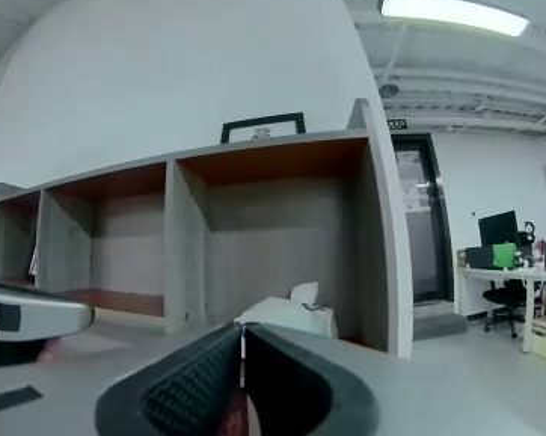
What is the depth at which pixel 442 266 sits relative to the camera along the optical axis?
2.63 m

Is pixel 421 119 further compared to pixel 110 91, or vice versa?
pixel 421 119

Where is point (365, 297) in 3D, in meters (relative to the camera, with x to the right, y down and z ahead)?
(0.130, 0.111, 0.301)

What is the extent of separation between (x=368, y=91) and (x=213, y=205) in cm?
36.9

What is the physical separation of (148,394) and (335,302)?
1.112 feet

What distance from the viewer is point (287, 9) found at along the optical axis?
1.484ft

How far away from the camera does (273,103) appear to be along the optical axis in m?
0.41

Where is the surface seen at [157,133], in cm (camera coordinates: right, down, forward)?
(-24.8, -18.5, 43.8)

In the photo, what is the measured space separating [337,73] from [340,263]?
0.36 metres

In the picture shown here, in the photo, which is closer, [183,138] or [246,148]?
[246,148]

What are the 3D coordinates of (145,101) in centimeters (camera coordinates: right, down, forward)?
(-30.1, -28.2, 45.9)

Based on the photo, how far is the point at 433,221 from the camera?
2.74 m

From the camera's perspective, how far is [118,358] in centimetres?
5.6

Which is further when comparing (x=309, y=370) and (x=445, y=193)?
(x=445, y=193)

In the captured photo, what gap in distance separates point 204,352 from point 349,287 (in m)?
0.31

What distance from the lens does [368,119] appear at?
9.88 inches

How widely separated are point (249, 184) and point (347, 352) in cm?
34.3

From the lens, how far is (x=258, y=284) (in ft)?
1.20

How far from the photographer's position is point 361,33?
62.45 inches

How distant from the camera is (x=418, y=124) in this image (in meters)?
2.77

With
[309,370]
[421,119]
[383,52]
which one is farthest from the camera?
[421,119]

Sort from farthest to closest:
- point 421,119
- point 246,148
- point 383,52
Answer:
1. point 421,119
2. point 383,52
3. point 246,148

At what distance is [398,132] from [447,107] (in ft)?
2.69
